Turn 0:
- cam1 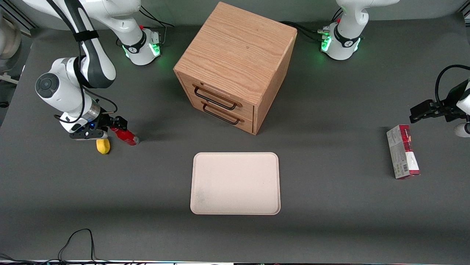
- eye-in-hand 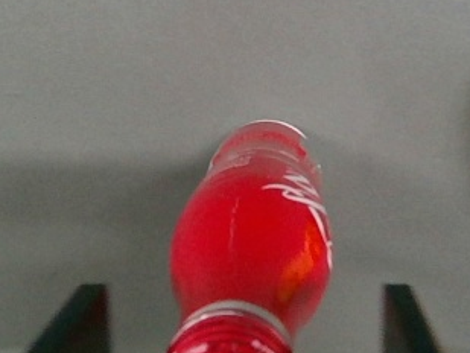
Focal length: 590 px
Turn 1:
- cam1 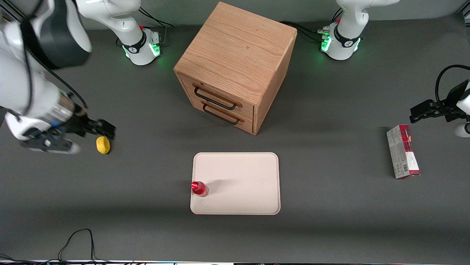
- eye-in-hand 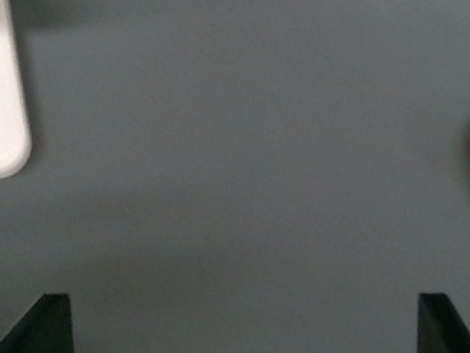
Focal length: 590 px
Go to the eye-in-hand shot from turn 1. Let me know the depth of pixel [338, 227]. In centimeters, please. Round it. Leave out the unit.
57
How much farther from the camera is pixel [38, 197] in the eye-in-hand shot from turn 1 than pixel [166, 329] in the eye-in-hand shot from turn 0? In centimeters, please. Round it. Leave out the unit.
25
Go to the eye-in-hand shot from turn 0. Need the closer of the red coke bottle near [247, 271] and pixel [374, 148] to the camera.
red coke bottle near [247, 271]
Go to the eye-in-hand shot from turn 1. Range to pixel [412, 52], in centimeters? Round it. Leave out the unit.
52
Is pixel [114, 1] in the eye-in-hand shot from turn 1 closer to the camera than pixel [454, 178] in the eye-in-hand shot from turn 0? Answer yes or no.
No
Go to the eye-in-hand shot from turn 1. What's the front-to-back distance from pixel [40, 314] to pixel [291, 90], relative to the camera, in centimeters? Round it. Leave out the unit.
40
